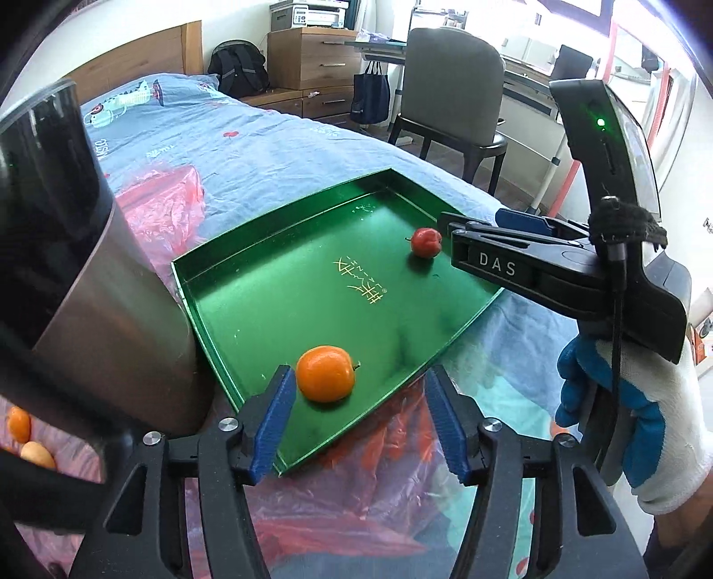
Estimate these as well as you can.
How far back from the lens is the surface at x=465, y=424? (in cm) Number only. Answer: 7.2
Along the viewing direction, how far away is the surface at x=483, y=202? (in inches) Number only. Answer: 14.1
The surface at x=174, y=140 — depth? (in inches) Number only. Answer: 20.4
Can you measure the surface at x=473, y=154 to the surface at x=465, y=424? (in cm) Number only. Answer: 106.6
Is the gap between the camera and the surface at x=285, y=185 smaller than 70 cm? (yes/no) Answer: Yes.
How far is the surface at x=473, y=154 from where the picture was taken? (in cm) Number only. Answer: 86.2
